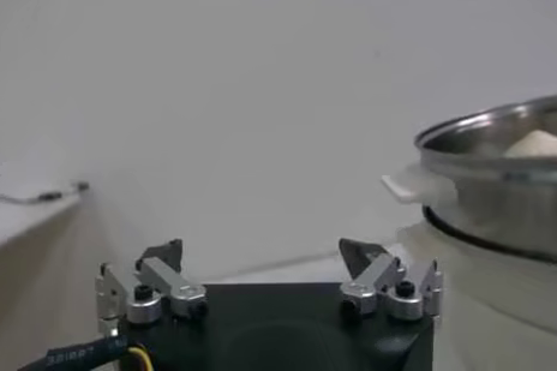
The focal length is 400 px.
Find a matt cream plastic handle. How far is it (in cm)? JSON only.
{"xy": [414, 184], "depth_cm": 33.4}
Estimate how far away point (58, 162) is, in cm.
70.2
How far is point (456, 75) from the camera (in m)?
0.633
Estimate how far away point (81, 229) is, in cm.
71.6
